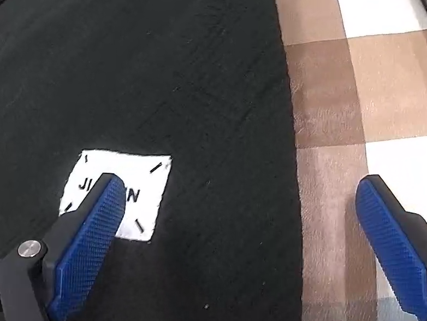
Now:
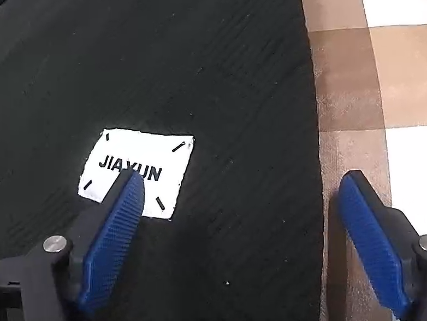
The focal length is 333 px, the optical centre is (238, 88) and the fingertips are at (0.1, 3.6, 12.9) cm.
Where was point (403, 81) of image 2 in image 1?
[384, 92]
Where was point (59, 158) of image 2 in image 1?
[40, 177]
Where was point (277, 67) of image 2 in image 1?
[254, 84]
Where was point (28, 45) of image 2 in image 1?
[9, 63]
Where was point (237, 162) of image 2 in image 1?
[215, 183]
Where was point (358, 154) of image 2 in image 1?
[337, 171]
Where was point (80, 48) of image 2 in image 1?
[59, 66]
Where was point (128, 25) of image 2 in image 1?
[106, 42]
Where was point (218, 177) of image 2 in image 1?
[196, 198]
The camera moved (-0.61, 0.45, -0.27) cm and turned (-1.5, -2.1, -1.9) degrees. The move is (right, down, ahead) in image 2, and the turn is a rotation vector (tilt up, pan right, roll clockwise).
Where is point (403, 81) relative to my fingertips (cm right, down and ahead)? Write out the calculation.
In image 1: (384, 92)
Lens distortion: too large to triangulate
Estimated depth ≈ 15.3 cm
Right of the camera ≈ 8.3 cm
Down from the camera ≈ -0.4 cm
From the fingertips = (right, down, depth) - fingertips = (8.3, -0.4, 15.3) - (0.1, 3.6, 12.9) = (8.2, -4.0, 2.4) cm
Between the fingers? no
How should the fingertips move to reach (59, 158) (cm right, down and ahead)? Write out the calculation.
In image 1: (40, 177)
Lens distortion: too large to triangulate
Estimated depth ≈ 17.6 cm
Right of the camera ≈ -10.8 cm
Down from the camera ≈ 4.2 cm
From the fingertips = (right, down, depth) - fingertips = (-10.8, 4.2, 17.6) - (0.1, 3.6, 12.9) = (-10.9, 0.6, 4.7) cm
Between the fingers? no
